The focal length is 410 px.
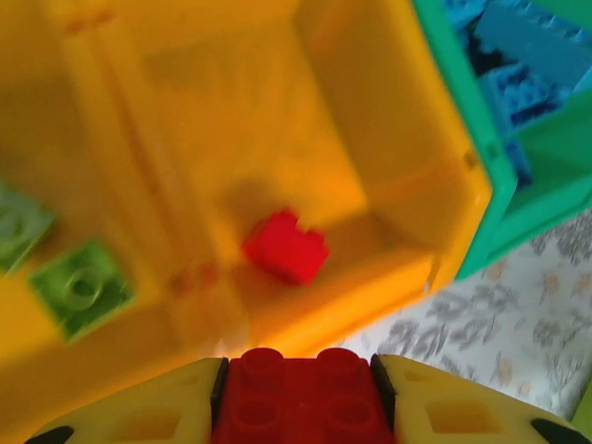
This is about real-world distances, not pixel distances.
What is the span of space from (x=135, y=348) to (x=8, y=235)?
7.3 cm

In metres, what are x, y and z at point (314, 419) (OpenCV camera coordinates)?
(0.003, 0.032, 0.065)

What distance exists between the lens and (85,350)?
18.1 centimetres

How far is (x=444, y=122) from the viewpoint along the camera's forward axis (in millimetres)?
165

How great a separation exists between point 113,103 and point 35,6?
0.06 m

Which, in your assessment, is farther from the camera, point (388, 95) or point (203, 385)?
point (388, 95)

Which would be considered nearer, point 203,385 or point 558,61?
point 203,385

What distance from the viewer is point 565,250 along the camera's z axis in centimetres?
27.9

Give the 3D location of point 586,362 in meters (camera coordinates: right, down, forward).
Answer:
(0.194, 0.094, 0.272)

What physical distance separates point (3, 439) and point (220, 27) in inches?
8.34

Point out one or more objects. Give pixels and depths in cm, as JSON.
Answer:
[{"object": "red brick", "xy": [304, 422], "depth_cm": 6.5}, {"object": "green bin", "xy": [573, 185], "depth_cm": 22.9}]

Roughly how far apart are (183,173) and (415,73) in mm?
102

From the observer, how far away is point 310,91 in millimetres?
232

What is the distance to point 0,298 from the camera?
0.17 metres

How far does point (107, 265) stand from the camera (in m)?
0.17

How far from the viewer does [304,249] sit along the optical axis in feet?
0.61

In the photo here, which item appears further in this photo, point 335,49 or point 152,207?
point 335,49

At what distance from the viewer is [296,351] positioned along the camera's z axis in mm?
173
